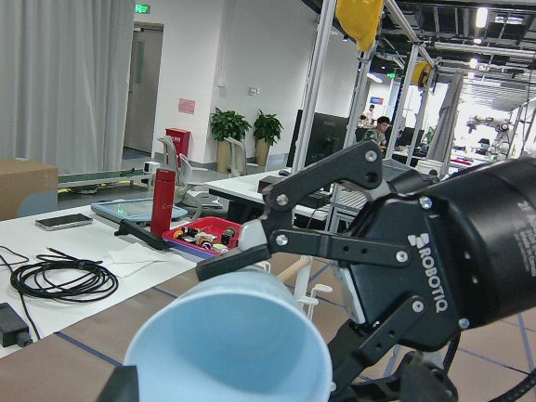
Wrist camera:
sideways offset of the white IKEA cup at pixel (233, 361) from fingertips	left: 1.7 centimetres
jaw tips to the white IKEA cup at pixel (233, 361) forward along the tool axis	5.3 centimetres
